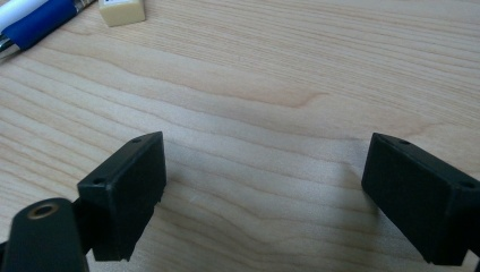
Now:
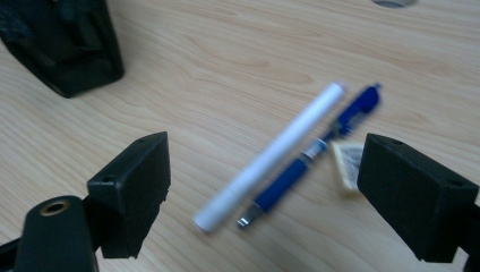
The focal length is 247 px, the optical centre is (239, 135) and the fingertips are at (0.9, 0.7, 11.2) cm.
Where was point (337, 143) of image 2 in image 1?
out of view
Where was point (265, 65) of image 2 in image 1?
out of view
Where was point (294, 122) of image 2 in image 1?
out of view
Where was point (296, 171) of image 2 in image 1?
[60, 10]
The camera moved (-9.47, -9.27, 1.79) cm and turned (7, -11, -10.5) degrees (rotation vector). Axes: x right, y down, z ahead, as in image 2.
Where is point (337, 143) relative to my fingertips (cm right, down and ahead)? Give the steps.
Match in image 1: out of view, so can't triangulate
Estimated depth ≈ 15.4 cm
Right of the camera = (x - centre x) * depth / focal length = (337 - 239) * 15.4 / 247 = 6.1 cm
Down from the camera = (y - centre y) * depth / focal length = (143 - 135) * 15.4 / 247 = 0.5 cm
Offset = (right, down, depth) - fingertips = (6.1, 0.5, 15.4) - (0.9, 0.7, 11.2) = (5.2, -0.2, 4.2) cm
Between the fingers? no
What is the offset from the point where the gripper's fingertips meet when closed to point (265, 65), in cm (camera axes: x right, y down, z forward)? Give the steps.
Match in image 1: out of view, so can't triangulate
Estimated depth ≈ 22.0 cm
Right of the camera = (x - centre x) * depth / focal length = (265 - 239) * 22.0 / 247 = 2.3 cm
Down from the camera = (y - centre y) * depth / focal length = (65 - 135) * 22.0 / 247 = -6.2 cm
Offset = (right, down, depth) - fingertips = (2.3, -6.2, 22.0) - (0.9, 0.7, 11.2) = (1.4, -6.9, 10.8) cm
Between the fingers? no
